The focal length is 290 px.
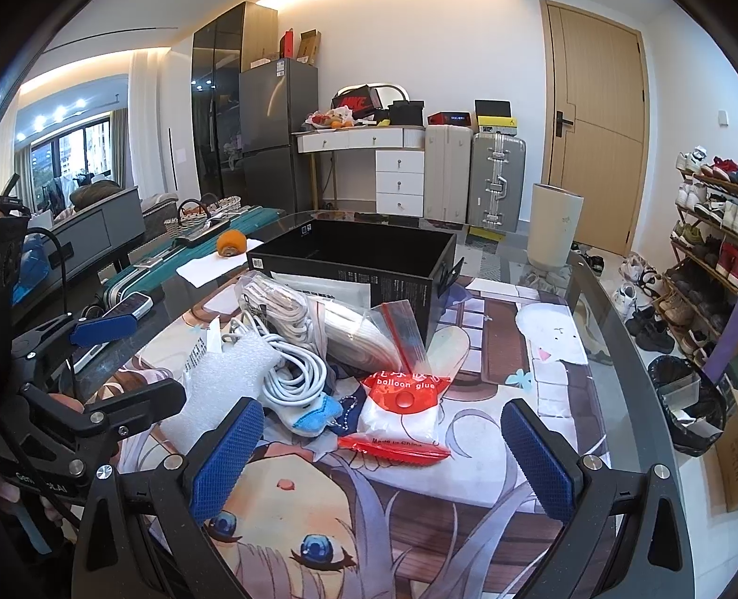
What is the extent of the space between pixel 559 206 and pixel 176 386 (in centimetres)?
45.9

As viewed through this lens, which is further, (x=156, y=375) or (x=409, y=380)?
(x=156, y=375)

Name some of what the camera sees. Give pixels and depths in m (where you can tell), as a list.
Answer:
- open black box (351, 268): 0.217 m
- red balloon-glue packet (402, 414): 0.159 m
- white foam sheet (219, 386): 0.141 m
- small blue plush (318, 414): 0.164 m
- coiled white cable (294, 376)

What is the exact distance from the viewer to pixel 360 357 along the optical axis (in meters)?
0.202

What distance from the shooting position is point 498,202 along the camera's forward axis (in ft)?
5.348

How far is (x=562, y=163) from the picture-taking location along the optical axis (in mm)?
1678

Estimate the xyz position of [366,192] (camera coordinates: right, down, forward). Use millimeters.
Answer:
(-27, -940, 2417)

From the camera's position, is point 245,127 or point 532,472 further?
point 245,127

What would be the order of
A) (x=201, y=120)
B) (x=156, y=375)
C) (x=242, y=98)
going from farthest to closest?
(x=201, y=120) → (x=242, y=98) → (x=156, y=375)

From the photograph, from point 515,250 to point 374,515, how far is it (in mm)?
477

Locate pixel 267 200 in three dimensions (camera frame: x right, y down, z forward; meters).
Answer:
(-0.874, -0.863, 2.276)

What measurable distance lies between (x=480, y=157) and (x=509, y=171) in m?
0.201

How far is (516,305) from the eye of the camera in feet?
0.985

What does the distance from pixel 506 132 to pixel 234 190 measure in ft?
7.841

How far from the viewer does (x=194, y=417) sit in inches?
5.28

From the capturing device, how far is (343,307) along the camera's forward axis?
19.6 cm

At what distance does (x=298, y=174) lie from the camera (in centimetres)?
211.3

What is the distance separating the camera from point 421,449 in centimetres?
14.6
